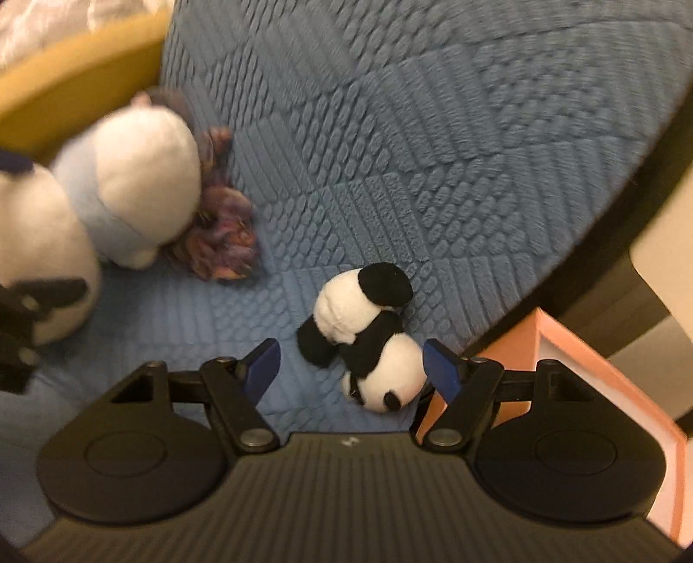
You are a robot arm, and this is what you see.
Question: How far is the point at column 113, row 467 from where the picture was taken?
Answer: 40 mm.

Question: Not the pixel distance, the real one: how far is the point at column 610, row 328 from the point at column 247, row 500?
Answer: 262 mm.

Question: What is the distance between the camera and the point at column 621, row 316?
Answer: 181 mm.

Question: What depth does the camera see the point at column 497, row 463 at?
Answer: 49 mm.

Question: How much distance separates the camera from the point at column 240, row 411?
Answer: 68 mm.

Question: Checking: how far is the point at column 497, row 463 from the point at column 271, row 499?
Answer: 41 mm.

